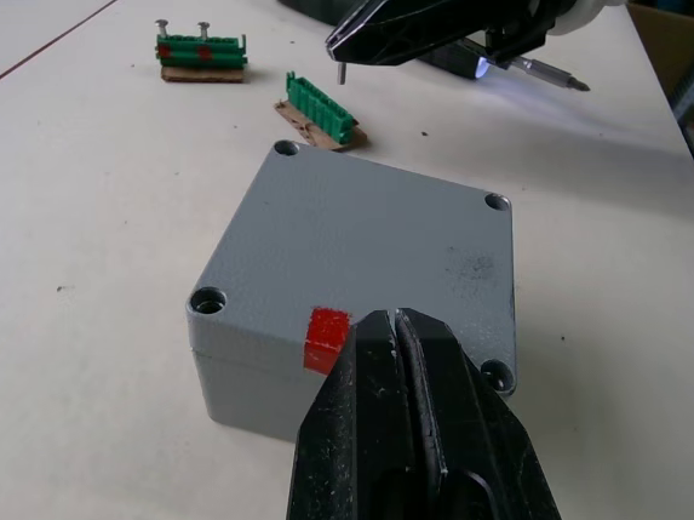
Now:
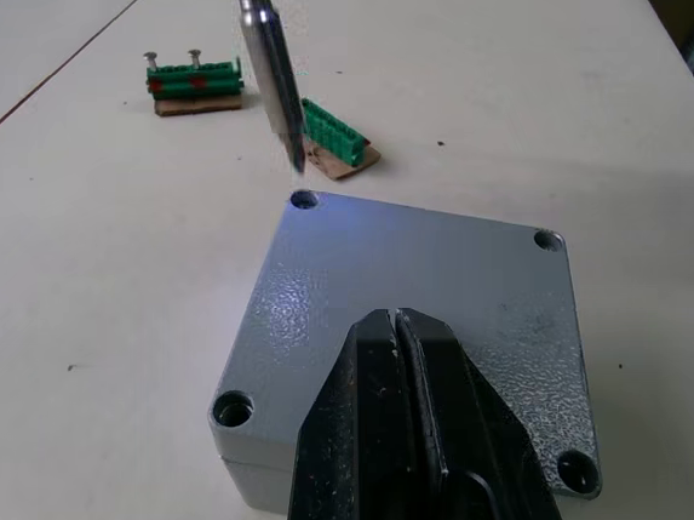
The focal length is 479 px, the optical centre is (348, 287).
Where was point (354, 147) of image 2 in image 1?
[343, 125]
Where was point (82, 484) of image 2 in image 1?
[65, 384]
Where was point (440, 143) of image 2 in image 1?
[424, 134]
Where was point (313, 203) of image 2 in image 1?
[294, 152]
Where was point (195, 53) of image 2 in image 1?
[204, 25]
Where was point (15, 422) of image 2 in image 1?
[6, 327]
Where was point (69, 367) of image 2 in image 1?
[57, 289]
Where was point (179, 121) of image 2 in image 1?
[183, 87]
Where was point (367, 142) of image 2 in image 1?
[355, 122]
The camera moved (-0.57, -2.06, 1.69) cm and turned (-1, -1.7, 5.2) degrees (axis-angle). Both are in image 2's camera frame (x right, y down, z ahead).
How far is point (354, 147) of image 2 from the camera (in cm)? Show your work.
In image 1: (343, 125)
Lens distortion: small
Corrected for the turn = (343, 125) rotated by (1, 1.7, -5.2) degrees = (342, 116)
Shift in y = 116 - 147 = -31 px
Pixels from centre = 116 - 287 = -171 px
Depth = (focal length * move down - pixels from centre * move ahead) / shift = (479 * (-2.06) - (-171) * 1.69) / (-31) = (-986.74 - (-288.99)) / (-31) = -697.75 / (-31) = 22.5 cm
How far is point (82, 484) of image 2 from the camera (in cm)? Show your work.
In image 1: (65, 384)
Lens distortion: small
Corrected for the turn = (65, 384) rotated by (1, 1.7, -5.2) degrees = (94, 398)
Shift in y = 398 - 484 = -86 px
Pixels from centre = 398 - 287 = 111 px
Depth = (focal length * move down - pixels from centre * move ahead) / shift = (479 * (-2.06) - 111 * 1.69) / (-86) = (-986.74 - 187.59) / (-86) = -1174.33 / (-86) = 13.7 cm
